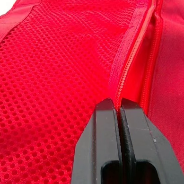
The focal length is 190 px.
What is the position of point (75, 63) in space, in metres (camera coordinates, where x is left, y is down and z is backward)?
(0.011, -0.020, -0.129)

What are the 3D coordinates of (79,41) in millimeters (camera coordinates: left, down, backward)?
(9, -38, -139)

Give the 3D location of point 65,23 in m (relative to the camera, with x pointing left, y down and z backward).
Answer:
(0.021, -0.055, -0.149)

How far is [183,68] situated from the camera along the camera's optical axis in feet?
0.423

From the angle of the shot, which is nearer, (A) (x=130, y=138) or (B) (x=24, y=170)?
(A) (x=130, y=138)

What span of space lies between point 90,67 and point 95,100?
25mm

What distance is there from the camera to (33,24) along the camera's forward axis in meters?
0.147

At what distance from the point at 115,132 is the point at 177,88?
0.074 meters

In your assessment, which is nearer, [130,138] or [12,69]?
[130,138]

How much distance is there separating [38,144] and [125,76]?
5.9 centimetres

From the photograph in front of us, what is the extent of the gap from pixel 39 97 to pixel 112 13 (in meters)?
0.093

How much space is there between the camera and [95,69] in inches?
4.89

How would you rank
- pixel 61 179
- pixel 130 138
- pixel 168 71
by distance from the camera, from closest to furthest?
pixel 130 138, pixel 61 179, pixel 168 71

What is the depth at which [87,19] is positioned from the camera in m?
0.152

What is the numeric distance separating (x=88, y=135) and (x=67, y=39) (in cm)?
9.2

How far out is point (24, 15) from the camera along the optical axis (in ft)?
0.511

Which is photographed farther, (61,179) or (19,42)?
(19,42)

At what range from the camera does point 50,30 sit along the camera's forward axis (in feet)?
0.472

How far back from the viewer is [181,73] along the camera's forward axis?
4.97 inches

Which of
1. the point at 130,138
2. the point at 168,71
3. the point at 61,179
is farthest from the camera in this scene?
the point at 168,71

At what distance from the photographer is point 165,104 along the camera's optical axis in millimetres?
113

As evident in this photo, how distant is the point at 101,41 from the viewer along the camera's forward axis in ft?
0.451

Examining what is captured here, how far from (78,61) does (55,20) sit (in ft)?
0.154
